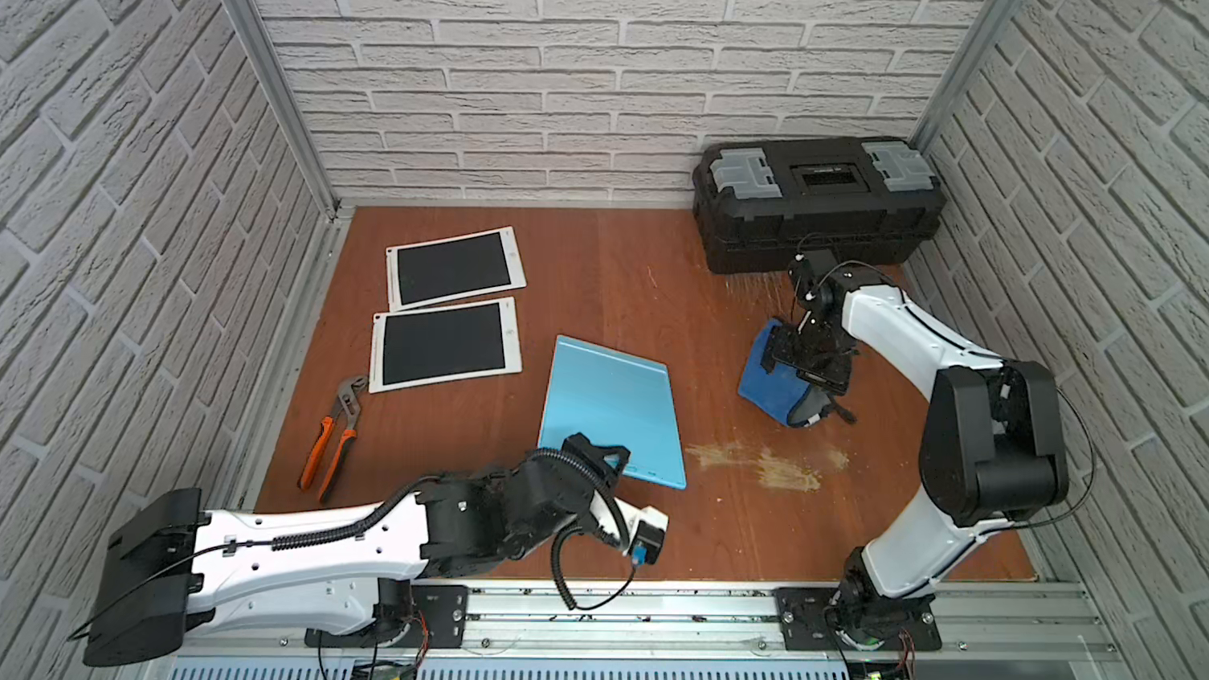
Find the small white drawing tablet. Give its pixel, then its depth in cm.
(460, 267), 112.6 cm
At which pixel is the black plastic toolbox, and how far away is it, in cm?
(764, 204), 99.9 cm
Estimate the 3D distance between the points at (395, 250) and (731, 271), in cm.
65.9
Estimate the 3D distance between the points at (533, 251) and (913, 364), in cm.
72.5
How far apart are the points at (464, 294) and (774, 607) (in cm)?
69.0
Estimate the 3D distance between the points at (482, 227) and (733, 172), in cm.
51.1
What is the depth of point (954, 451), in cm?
48.5
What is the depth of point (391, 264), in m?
1.116
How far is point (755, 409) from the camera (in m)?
0.921
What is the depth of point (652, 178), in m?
1.224
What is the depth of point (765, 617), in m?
0.771
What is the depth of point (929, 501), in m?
0.524
